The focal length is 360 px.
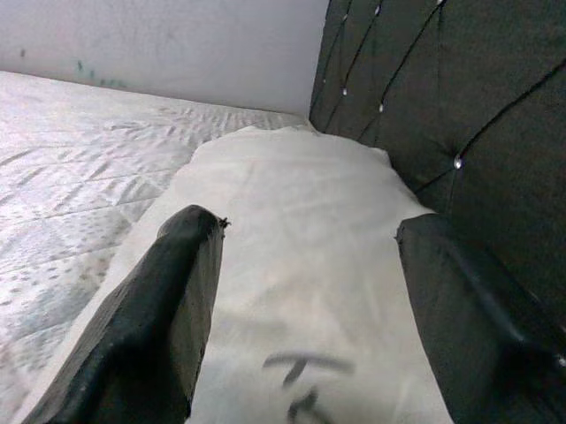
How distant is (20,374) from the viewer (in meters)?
0.295

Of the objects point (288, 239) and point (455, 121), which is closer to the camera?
point (288, 239)

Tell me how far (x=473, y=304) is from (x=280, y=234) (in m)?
0.189

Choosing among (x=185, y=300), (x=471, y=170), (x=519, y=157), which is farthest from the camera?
(x=471, y=170)

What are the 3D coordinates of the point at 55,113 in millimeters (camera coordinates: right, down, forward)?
(-580, -239, 915)

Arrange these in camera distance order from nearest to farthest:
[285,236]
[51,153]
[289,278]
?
[289,278]
[285,236]
[51,153]

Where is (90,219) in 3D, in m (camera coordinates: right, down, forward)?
(-0.274, 0.016, 0.512)

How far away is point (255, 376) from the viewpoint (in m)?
0.155

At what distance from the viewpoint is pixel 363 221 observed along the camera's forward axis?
272 millimetres

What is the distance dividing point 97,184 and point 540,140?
2.021 ft

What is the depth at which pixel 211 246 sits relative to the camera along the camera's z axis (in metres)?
0.091

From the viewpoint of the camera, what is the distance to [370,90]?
74.0 centimetres

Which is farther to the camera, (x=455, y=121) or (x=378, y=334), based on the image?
(x=455, y=121)

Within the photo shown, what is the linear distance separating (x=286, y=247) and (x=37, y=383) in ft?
0.776

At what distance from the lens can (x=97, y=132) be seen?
844 mm

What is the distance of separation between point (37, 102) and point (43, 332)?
88.0cm

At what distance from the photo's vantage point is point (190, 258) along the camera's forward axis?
2.84 inches

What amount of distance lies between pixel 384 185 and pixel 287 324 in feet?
0.720

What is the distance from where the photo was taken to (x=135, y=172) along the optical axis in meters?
0.678

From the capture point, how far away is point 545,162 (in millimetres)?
320

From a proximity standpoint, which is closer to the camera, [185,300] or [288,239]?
[185,300]

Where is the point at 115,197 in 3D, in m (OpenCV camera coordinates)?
(-0.272, -0.017, 0.582)

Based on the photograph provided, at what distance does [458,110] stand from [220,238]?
43.6cm
